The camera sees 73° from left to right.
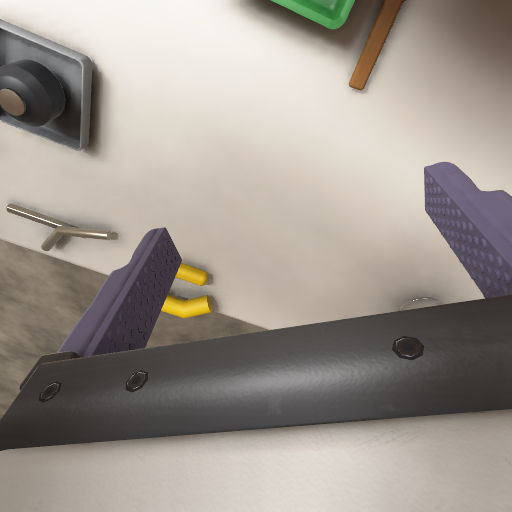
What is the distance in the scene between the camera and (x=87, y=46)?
0.307m

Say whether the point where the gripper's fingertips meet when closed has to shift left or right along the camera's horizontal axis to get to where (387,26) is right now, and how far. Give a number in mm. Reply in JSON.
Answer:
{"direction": "right", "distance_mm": 88}

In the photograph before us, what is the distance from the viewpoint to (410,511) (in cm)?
3.9

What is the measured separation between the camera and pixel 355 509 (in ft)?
0.132

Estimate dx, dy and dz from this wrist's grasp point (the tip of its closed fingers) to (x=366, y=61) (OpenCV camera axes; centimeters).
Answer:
(7.7, -14.4, 13.3)

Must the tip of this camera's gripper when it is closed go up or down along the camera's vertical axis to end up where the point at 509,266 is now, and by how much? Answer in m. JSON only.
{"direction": "down", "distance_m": 0.019}

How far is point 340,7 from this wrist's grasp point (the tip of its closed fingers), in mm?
195

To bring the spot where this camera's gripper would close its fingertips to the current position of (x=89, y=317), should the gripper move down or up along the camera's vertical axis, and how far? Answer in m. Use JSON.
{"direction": "down", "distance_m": 0.037}

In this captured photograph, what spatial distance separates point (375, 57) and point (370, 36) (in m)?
0.016

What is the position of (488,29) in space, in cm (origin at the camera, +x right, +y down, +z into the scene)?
(17.9, -17.5, 26.6)

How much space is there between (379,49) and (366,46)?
1.1 cm

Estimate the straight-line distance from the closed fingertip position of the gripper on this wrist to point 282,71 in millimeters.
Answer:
209

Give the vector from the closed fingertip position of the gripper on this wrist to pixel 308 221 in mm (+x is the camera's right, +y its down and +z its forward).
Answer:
(46, -23, 247)

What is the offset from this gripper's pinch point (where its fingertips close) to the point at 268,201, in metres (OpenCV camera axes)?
(0.000, -0.045, 0.236)

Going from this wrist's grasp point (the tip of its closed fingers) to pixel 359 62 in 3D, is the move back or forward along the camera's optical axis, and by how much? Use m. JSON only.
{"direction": "forward", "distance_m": 0.134}

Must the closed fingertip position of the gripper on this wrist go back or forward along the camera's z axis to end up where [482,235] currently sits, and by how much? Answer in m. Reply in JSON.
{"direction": "back", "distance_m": 0.058}

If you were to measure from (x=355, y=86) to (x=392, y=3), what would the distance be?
60 mm

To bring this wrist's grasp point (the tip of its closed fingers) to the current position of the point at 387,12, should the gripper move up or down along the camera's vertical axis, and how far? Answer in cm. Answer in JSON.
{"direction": "up", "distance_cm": 16.9}

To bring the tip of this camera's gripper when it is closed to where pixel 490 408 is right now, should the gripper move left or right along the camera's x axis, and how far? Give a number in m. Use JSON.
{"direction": "right", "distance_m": 0.017}

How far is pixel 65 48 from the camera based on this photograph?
0.304m
